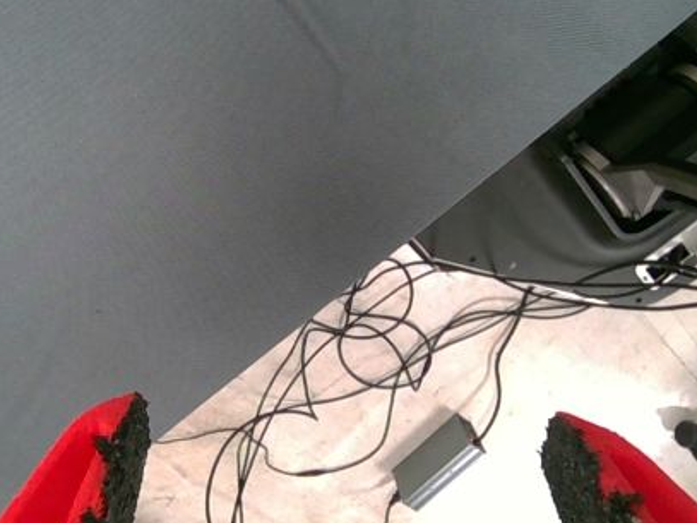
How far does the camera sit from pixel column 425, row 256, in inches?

About 37.7 inches.

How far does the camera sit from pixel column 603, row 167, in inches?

About 33.5 inches.

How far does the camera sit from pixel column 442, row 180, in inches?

About 9.7 inches.

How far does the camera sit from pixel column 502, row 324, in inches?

About 54.9 inches.

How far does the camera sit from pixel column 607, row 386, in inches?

About 60.2 inches.

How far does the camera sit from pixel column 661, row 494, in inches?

About 3.1 inches.

